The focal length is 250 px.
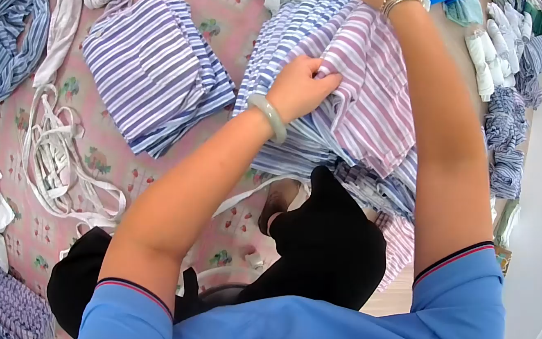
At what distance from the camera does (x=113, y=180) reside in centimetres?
57.7

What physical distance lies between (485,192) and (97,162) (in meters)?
0.783

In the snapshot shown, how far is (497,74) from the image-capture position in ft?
3.132

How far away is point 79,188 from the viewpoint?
1.800 feet

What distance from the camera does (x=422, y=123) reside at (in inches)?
9.89

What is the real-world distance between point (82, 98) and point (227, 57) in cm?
41.3

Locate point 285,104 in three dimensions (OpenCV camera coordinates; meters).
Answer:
(0.016, -0.072, 0.274)

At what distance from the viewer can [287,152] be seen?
0.624 m

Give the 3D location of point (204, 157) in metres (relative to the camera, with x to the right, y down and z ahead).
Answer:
(-0.070, -0.013, 0.257)

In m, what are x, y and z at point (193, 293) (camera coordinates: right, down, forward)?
(-0.161, 0.254, 0.454)

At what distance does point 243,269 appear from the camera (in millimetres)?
731

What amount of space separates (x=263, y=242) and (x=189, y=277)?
1.005 feet

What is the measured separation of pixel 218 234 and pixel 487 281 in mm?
671

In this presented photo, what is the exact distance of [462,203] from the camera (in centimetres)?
19.1

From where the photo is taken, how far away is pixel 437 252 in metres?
0.194

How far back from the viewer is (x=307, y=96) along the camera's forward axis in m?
0.283
